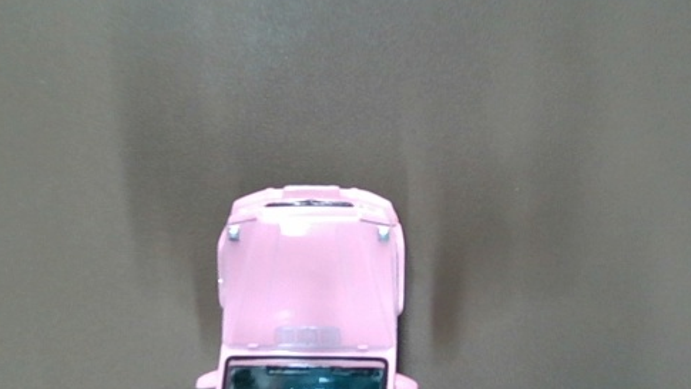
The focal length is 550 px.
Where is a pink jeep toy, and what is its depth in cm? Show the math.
Location: (304, 382)
Endpoints: (217, 370), (395, 370)
Size in pixels = 395 - 217 = 178 px
True size ≈ 4.0 cm
Distance = focal length * true size / size in pixels = 550 * 4.0 / 178 = 12.4 cm
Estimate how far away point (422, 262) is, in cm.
15.6
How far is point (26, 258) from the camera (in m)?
0.158
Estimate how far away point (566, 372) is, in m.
0.160
